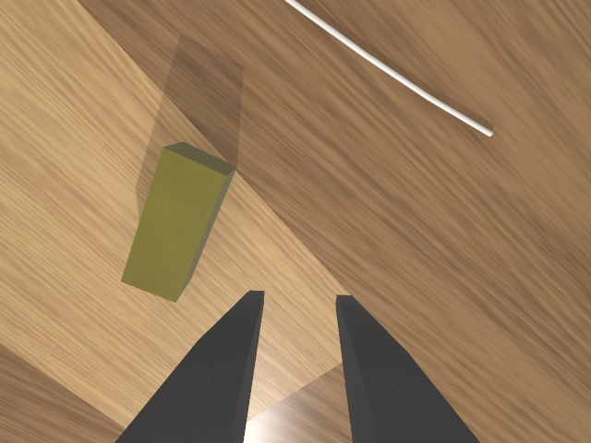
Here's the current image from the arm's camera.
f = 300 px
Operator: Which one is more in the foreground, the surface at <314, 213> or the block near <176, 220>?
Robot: When the surface at <314, 213> and the block near <176, 220> are compared by distance to the camera, the closer is the block near <176, 220>.
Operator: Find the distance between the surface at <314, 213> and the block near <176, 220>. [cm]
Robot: Measured in 3D, the distance from the surface at <314, 213> to the block near <176, 220> is 10.5 centimeters.
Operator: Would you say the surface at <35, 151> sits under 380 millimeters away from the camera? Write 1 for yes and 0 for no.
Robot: 1
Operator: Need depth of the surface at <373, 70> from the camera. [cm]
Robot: The camera sees the surface at <373, 70> at a depth of 20.9 centimeters.
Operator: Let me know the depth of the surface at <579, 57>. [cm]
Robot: In camera coordinates, the surface at <579, 57> has a depth of 20.5 centimeters.
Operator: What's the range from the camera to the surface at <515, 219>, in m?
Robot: The depth of the surface at <515, 219> is 0.245 meters.
